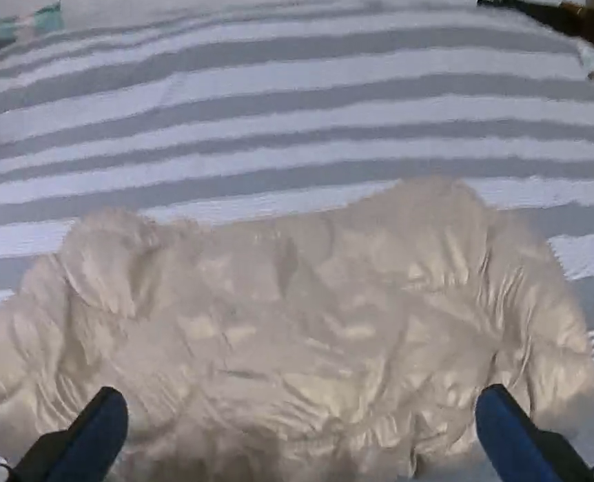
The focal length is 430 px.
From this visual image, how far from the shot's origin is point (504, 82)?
0.992 m

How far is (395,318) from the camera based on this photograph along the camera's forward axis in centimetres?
27.4

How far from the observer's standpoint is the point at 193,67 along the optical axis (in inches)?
40.96

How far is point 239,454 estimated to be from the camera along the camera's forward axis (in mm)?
215

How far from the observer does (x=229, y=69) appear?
3.380ft

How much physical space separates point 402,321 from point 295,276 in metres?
0.080

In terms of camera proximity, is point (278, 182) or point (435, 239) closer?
point (435, 239)

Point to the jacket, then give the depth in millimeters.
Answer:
(292, 341), 263 millimeters

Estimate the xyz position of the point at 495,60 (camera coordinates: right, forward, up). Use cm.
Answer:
(55.9, 103.2, 51.9)

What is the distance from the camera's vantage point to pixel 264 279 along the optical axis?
292 millimetres

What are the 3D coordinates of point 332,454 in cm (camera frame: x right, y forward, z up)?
(2.1, 22.4, -12.3)

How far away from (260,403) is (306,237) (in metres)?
0.136

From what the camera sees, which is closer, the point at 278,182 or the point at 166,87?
the point at 278,182

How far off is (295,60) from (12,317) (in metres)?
0.968

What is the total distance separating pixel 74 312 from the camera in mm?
266

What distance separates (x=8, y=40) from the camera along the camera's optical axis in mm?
1336

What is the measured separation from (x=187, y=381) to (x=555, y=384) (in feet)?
0.782

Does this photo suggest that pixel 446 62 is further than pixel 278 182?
Yes
